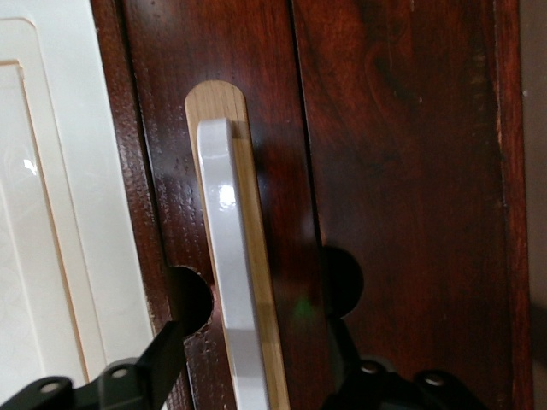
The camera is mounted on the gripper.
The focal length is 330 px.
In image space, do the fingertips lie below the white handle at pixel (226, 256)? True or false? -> true
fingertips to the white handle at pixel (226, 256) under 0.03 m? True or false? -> false
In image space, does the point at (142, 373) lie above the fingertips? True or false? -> false
